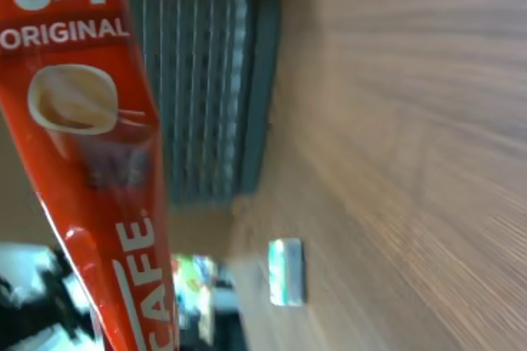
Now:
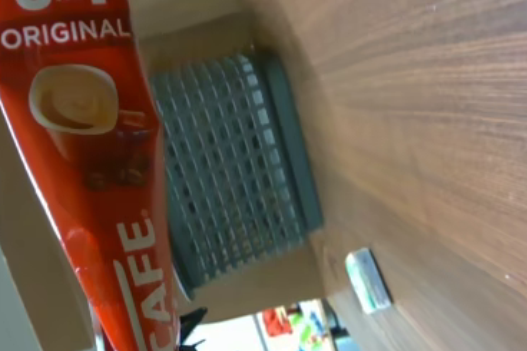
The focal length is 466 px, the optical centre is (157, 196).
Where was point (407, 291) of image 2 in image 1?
[328, 299]
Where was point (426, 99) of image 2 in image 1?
[485, 113]
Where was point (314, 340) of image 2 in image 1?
[193, 284]
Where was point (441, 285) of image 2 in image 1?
[381, 320]
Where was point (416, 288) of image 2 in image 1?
[343, 305]
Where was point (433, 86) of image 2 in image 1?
[510, 101]
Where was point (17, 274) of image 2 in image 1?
out of view
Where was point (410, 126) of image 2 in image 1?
[437, 138]
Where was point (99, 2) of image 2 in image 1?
moved
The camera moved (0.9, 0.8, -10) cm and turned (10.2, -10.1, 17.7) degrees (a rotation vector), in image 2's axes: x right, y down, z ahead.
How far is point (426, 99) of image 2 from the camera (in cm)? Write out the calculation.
Match in image 1: (485, 113)
Lens distortion: small
With the camera's turn undone = (485, 113) rotated by (-10.2, 10.1, -17.7) degrees = (574, 71)
Parallax in x = 574 − 426 = 148 px
Pixels from centre = 574 − 157 = 417 px
Depth = (focal length × move right − pixels from centre × move ahead) / parallax = (466 × 0.9 − 417 × (-10)) / 148 = (419.4 − (-4170)) / 148 = 4589.4 / 148 = 31.0 cm
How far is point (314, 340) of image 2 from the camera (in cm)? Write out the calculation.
Match in image 1: (193, 284)
Lens distortion: small
With the camera's turn undone = (193, 284) rotated by (-10.2, 10.1, -17.7) degrees = (322, 347)
Parallax in x = 322 − 314 = 8 px, too small to triangulate
Estimated depth ≈ 240.2 cm
